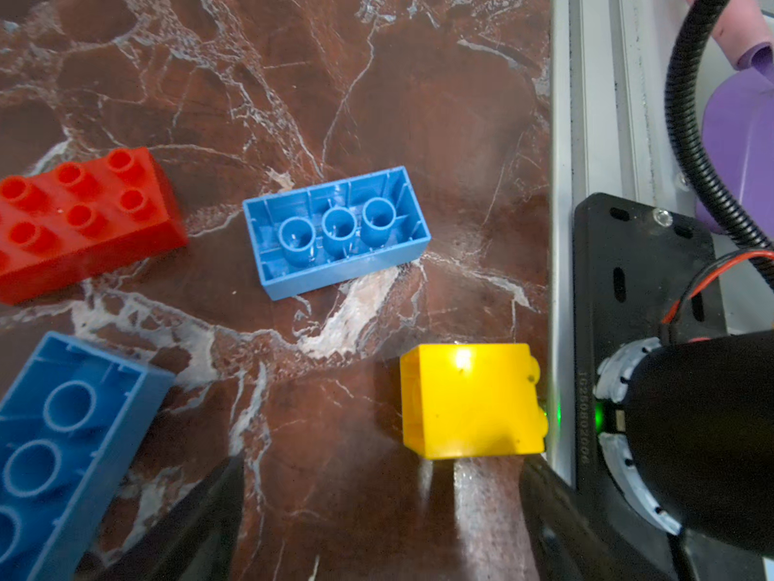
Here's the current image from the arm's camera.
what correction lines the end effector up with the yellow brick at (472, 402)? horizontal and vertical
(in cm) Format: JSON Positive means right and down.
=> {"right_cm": 2.9, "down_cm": -1.2}
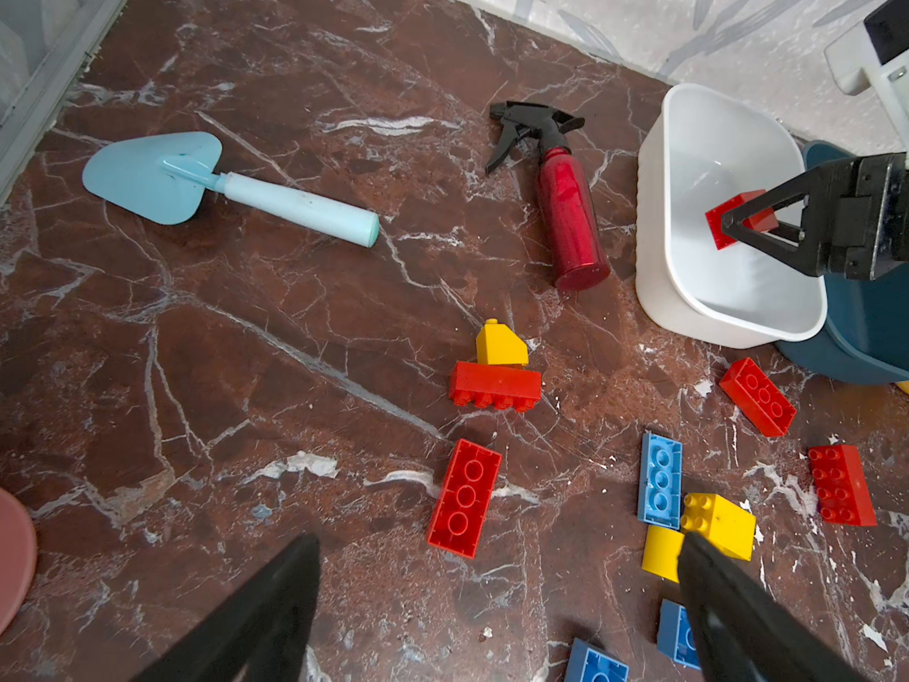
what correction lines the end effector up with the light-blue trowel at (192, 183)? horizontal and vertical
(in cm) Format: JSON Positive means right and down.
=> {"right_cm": -20.5, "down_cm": -6.0}
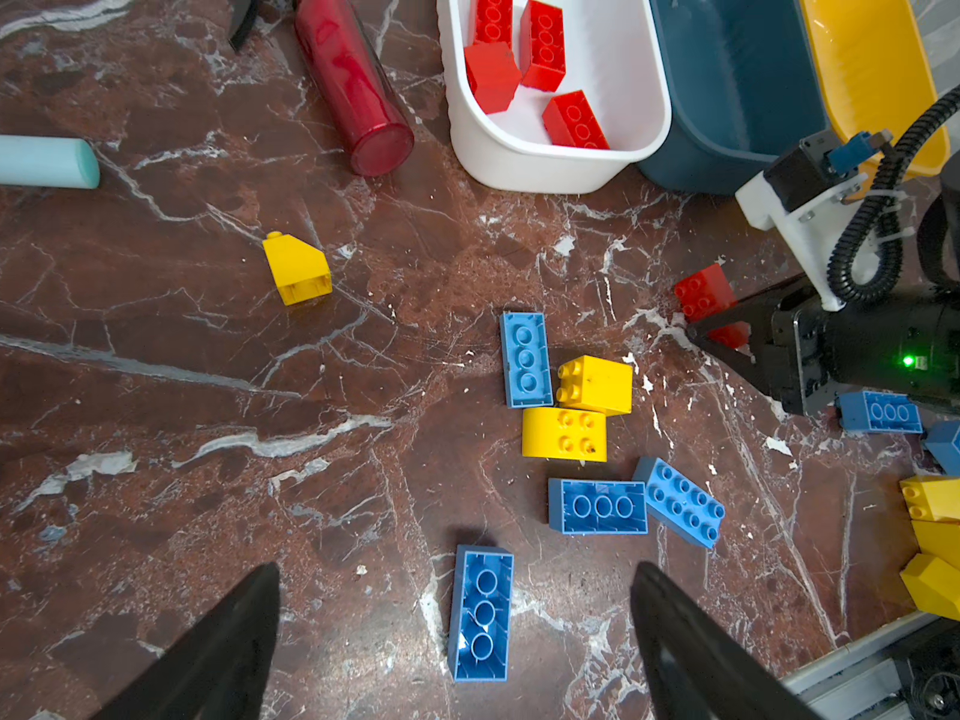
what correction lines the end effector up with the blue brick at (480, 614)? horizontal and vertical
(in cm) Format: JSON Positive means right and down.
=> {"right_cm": 1.8, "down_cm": 15.0}
